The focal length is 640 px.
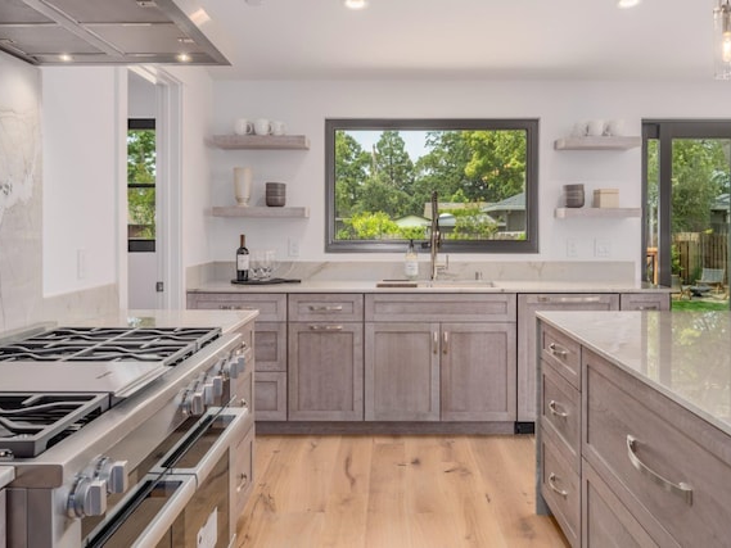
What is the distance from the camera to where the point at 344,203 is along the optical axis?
4.55 m

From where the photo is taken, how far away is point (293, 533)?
258cm

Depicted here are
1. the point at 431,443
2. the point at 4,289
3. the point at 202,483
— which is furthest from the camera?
the point at 431,443

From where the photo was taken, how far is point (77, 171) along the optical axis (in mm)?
2440

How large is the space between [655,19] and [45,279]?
120 inches

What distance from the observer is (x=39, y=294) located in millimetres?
2125

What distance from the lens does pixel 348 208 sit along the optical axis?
14.9 ft

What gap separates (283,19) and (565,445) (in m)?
2.45

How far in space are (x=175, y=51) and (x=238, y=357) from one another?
0.95 m

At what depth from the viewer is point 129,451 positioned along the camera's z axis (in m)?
1.18

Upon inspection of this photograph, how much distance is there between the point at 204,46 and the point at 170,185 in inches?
78.1

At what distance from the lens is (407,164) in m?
4.55

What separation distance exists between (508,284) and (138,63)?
2792mm

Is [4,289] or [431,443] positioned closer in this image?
[4,289]

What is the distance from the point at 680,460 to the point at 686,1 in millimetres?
2522

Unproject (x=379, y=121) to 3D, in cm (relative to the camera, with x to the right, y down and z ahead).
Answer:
(10, -107, 449)

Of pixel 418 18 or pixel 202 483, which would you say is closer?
pixel 202 483

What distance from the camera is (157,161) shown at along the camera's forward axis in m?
3.68

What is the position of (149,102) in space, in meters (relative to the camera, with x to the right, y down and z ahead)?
(-1.71, -1.37, 5.13)

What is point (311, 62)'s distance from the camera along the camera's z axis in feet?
13.2

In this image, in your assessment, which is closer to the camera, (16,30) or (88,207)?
(16,30)

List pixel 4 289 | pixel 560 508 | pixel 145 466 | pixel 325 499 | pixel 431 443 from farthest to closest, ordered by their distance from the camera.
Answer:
pixel 431 443
pixel 325 499
pixel 560 508
pixel 4 289
pixel 145 466

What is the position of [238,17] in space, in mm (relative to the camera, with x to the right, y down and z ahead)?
(-646, -1305, 3281)
